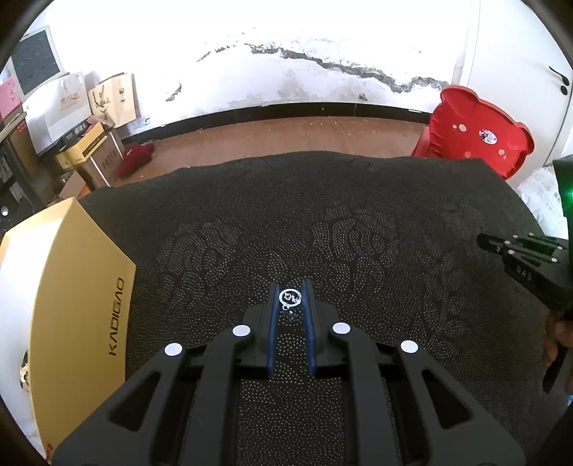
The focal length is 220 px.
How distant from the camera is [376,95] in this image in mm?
1190

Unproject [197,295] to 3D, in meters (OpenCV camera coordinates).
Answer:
(-0.081, 0.056, 0.179)

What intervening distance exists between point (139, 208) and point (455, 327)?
393 millimetres

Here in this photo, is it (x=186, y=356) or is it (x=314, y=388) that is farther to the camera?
(x=314, y=388)

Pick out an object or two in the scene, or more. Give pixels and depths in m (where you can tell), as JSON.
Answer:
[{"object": "black patterned cloth", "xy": [286, 222], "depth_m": 0.224}, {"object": "gold jewelry box", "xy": [75, 301]}, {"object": "small silver round pendant", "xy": [289, 297], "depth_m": 0.120}]

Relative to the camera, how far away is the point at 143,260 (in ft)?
0.659

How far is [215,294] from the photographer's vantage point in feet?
0.591

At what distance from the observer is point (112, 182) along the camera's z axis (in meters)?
0.992

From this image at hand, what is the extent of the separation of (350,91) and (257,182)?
4.354 feet

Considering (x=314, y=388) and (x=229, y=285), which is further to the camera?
(x=229, y=285)

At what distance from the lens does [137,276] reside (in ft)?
0.622

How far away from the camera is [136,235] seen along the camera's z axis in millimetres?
221

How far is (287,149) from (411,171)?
0.901 metres

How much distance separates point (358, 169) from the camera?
0.897 ft

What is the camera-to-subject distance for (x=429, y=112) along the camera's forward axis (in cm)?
126.3

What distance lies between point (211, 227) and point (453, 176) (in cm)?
36.5

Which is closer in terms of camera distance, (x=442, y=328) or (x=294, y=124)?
(x=442, y=328)

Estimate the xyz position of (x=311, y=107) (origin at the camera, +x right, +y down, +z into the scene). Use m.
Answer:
(0.155, -0.809, 1.253)
